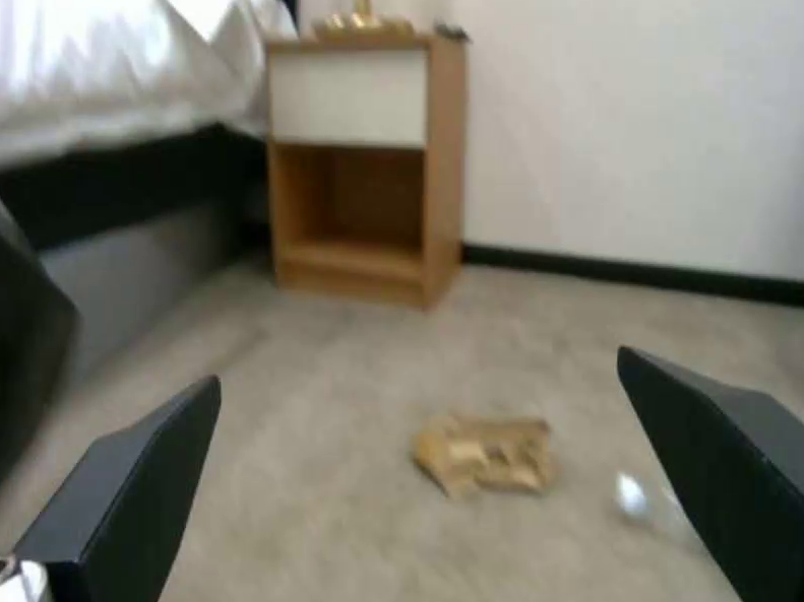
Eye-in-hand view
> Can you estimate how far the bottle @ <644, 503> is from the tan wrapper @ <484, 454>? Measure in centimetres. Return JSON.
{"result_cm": 19}
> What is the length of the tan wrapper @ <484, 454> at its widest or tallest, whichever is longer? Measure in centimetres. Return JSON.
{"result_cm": 18}
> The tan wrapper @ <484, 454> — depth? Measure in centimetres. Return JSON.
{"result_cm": 65}
